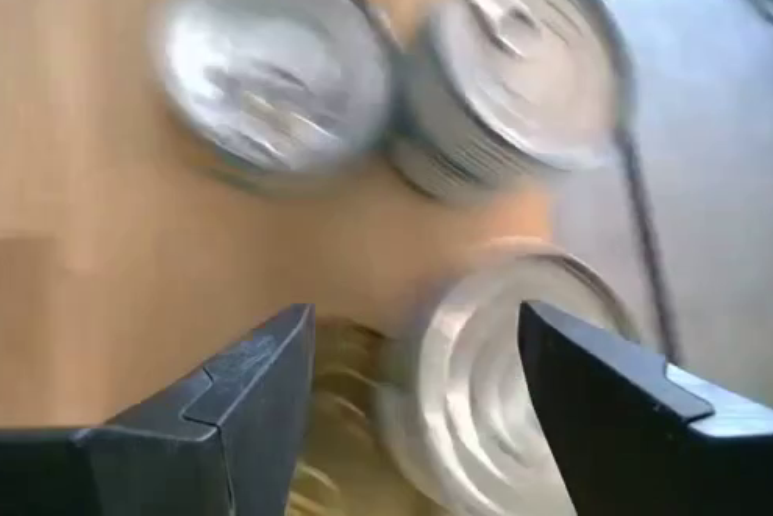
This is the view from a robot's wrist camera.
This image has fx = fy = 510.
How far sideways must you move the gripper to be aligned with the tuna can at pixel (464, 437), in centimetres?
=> 2.6cm right
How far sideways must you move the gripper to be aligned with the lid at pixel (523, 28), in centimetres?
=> 4.2cm right
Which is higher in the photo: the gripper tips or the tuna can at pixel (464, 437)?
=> the gripper tips
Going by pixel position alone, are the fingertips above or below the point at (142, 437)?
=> above
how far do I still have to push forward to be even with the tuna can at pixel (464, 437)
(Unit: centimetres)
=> 7.1cm
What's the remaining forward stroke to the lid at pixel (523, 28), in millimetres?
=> 98mm
